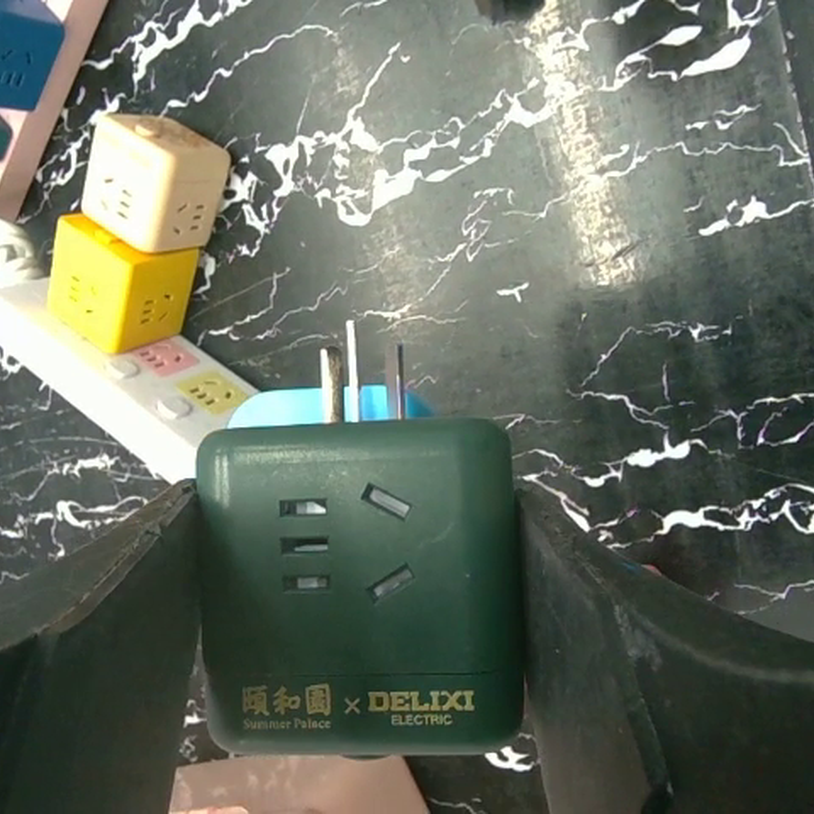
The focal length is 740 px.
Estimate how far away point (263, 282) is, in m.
0.43
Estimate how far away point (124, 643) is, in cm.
9.8
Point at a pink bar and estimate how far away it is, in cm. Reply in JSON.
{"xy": [31, 151], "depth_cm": 48.6}
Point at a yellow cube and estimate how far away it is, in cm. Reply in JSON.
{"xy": [121, 289], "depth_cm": 40.0}
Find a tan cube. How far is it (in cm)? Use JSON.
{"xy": [156, 178], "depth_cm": 38.1}
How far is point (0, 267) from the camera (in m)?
0.47
